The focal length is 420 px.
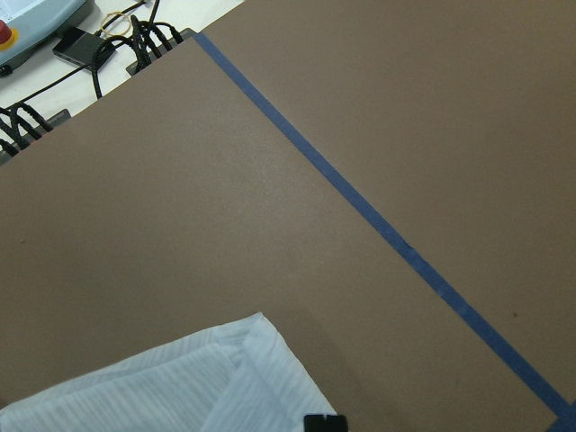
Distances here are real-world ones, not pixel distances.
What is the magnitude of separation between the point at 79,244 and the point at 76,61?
31.0 centimetres

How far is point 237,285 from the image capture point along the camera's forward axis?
287 millimetres

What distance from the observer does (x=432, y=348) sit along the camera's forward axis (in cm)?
25.5

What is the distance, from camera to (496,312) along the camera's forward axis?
258 millimetres

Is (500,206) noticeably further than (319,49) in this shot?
No

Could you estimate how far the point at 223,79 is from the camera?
36.3 cm

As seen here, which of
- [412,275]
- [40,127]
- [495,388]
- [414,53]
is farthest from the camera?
[40,127]

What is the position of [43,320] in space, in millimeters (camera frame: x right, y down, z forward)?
(-174, 75, 294)

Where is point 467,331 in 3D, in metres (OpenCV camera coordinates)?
(0.110, 0.072, 0.256)

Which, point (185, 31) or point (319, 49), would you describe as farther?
point (185, 31)

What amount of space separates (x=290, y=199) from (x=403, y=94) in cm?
12.7

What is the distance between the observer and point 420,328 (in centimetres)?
26.0

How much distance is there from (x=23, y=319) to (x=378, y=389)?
249mm

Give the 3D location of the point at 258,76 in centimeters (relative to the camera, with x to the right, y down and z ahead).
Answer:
(-2.6, -12.0, 35.9)

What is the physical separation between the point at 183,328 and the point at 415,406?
0.154m

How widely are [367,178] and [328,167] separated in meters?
0.030

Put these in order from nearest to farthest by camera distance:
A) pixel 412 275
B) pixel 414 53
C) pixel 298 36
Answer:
1. pixel 412 275
2. pixel 414 53
3. pixel 298 36

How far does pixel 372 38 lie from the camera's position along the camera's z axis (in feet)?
1.180

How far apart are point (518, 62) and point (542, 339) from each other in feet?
0.705

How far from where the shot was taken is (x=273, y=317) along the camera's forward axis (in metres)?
0.275

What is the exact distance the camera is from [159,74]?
0.374 metres

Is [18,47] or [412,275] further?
[18,47]

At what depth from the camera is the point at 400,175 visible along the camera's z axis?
0.304 meters
